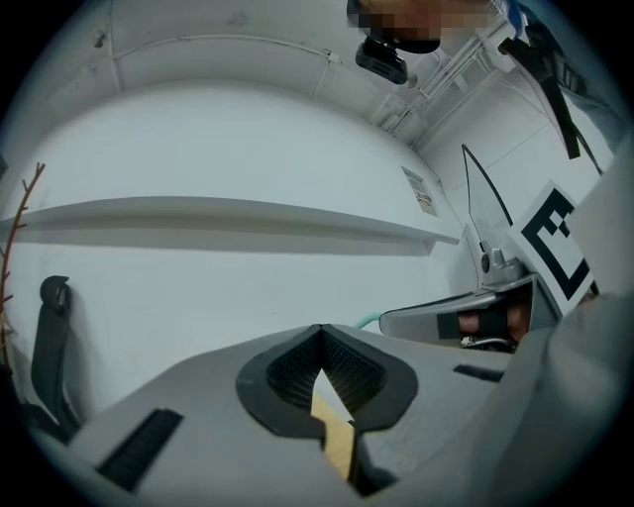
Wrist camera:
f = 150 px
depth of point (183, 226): 0.542 m
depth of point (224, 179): 0.530 m
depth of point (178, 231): 0.526 m
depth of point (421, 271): 1.100 m
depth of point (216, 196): 0.493 m
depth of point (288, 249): 0.718 m
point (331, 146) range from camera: 0.921 m
